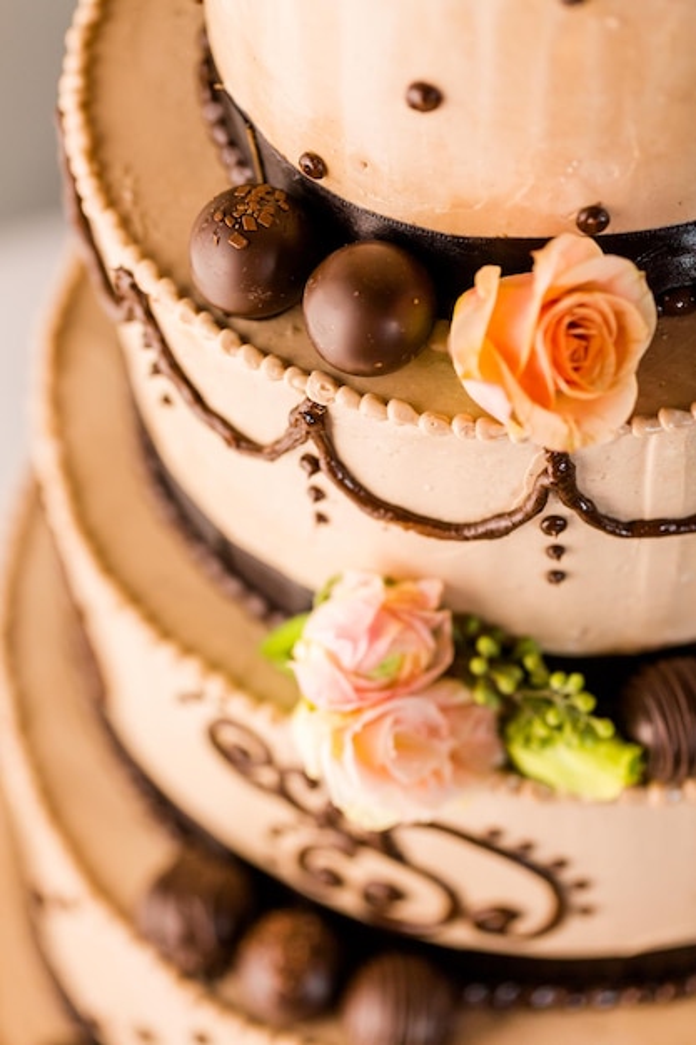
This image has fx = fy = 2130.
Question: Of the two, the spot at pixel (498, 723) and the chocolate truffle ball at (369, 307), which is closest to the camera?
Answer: the chocolate truffle ball at (369, 307)

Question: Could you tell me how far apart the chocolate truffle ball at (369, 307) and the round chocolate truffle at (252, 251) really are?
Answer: approximately 1.2 inches

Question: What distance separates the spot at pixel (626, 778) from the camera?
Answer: approximately 20.2 inches

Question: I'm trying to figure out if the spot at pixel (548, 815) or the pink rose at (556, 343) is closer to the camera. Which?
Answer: the pink rose at (556, 343)

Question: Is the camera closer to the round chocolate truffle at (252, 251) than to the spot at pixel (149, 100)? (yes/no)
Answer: yes

